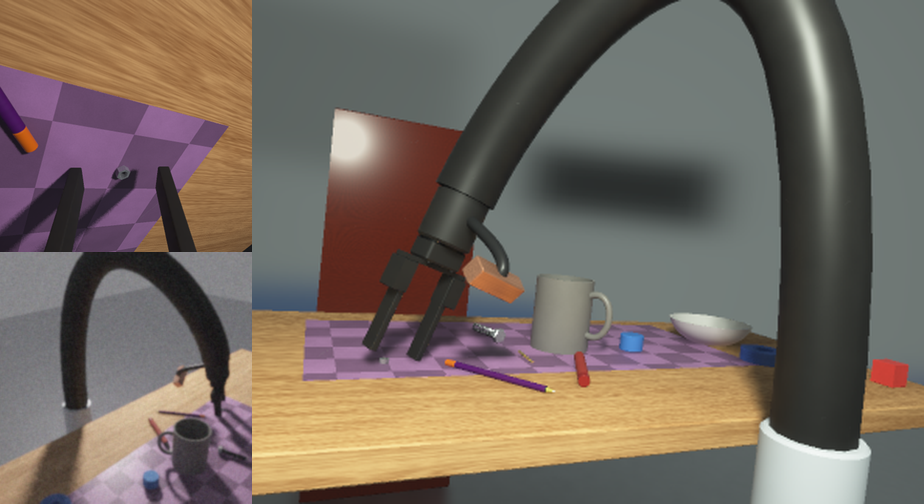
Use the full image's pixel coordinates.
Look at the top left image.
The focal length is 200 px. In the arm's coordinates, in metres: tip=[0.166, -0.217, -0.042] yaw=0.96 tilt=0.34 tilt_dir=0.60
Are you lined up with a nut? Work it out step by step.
Nut: at (122, 175)
Where the gripper would land: (115, 166)
Offset right in the picture: about 0.006 m
Offset up in the picture: about -0.009 m
Picture right, in the arm's axes = (cos(yaw), sin(yaw)) = (cos(0.96), sin(0.96)) = (0.574, 0.819)
Picture up, in the arm's axes = (-sin(yaw), cos(yaw)) = (-0.819, 0.574)
Move = offset right * picture right + offset up * picture up = 0.006 * (0.574, 0.819) + (-0.009) * (-0.819, 0.574) = (0.011, 0.000) m
Goal = tip + move = (0.166, -0.217) + (0.011, 0.000) = (0.177, -0.217) m
Length of the move = sqrt(0.011^2 + 0.000^2) = 0.011 m
Lined up (within 0.02 m)? 0.011 < 0.02, so yes
